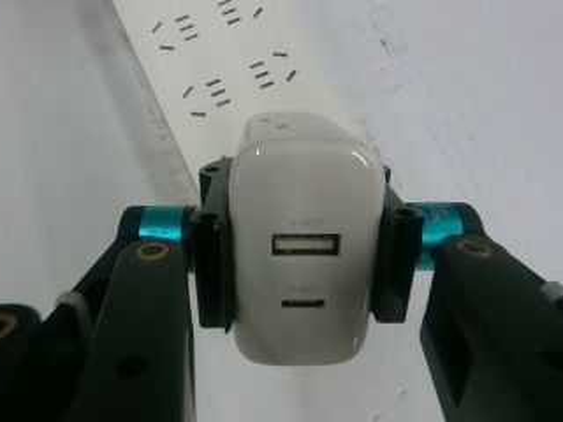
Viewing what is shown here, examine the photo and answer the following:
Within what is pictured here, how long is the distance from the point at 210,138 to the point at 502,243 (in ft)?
0.582

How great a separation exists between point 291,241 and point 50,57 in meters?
0.224

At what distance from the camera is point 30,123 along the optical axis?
0.214m

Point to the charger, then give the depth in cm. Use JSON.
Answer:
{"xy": [303, 255], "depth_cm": 8.5}

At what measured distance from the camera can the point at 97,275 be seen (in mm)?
75

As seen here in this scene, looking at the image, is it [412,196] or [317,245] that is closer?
[317,245]

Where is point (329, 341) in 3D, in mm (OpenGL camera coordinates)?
(12, -32, -94)

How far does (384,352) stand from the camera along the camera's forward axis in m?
0.210

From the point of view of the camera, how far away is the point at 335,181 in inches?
3.16

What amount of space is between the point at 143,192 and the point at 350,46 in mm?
158

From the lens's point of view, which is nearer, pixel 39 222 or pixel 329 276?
pixel 329 276

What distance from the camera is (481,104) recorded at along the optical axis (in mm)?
246

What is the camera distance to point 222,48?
203mm

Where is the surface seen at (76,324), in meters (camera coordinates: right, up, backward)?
(-0.036, -0.020, -0.066)

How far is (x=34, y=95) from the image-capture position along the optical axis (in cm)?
21.8

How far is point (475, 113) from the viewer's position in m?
0.244

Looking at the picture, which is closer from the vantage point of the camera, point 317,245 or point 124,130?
point 317,245

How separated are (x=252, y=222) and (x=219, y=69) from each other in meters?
0.144
